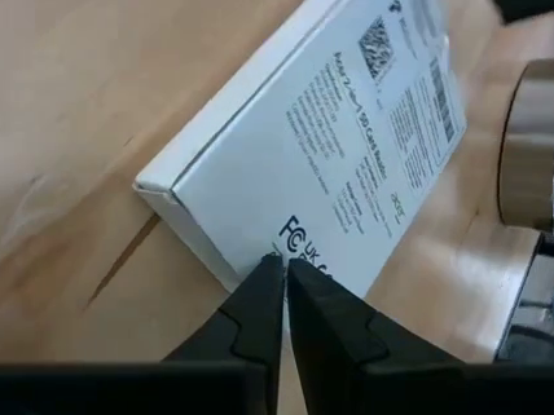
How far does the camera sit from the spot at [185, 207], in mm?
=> 82 millimeters
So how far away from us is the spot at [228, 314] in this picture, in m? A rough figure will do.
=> 0.07 meters
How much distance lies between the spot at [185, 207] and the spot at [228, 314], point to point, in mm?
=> 23 millimeters
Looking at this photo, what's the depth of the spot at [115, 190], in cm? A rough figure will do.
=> 10 centimeters
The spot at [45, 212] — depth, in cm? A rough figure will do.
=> 8 centimeters
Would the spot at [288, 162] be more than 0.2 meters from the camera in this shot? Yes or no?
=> No
